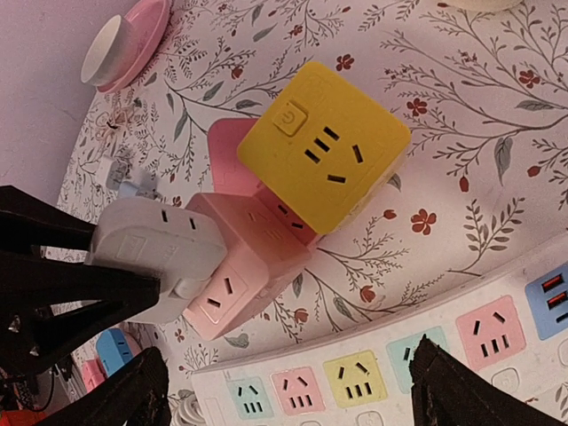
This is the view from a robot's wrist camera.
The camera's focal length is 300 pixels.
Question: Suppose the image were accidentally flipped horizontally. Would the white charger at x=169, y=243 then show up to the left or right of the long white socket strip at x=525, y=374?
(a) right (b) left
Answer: a

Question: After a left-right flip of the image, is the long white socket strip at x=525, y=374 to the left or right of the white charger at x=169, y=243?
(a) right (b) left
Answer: b

